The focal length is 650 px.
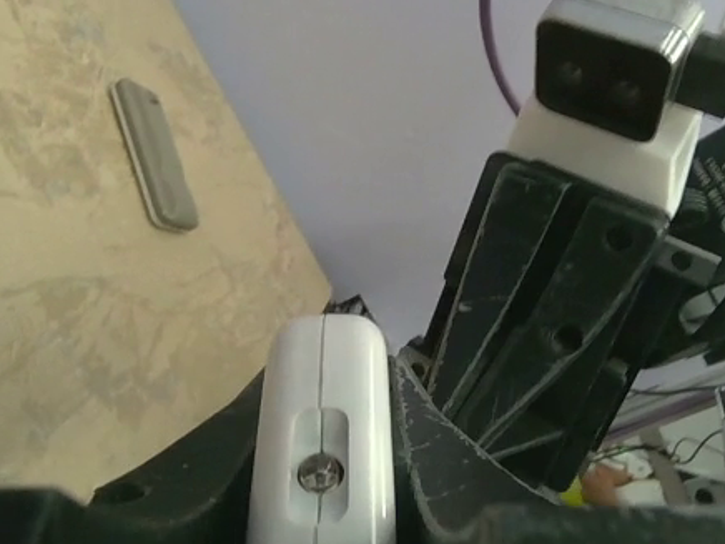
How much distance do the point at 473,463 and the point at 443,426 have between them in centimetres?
1.5

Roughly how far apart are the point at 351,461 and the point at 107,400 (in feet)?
1.14

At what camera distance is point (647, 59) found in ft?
0.57

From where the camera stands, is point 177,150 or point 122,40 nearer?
point 177,150

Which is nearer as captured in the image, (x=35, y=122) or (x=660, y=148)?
(x=660, y=148)

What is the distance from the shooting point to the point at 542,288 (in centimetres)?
19.7

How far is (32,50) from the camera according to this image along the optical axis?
46.1 cm

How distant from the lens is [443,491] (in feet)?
0.24

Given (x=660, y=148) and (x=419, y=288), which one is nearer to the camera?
(x=660, y=148)

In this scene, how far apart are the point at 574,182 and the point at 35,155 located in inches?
13.95

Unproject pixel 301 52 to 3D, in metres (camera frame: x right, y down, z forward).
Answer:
(-0.072, -0.261, 0.766)

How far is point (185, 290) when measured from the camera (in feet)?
1.67

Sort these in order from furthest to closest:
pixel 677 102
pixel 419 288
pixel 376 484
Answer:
1. pixel 419 288
2. pixel 677 102
3. pixel 376 484

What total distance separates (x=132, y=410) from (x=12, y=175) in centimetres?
15.8

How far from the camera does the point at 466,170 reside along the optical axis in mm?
781

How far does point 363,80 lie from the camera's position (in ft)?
2.51

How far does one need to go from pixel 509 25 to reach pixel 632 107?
58.2 centimetres

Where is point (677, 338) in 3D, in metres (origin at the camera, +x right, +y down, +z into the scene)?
(0.158, 0.033, 0.320)

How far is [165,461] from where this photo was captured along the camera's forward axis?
86 millimetres

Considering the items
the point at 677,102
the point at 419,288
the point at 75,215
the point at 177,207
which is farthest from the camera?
the point at 419,288

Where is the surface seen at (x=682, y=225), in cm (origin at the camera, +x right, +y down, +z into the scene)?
(12.7, -1.9, 25.3)

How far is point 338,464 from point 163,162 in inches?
19.37

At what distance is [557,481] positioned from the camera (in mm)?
219
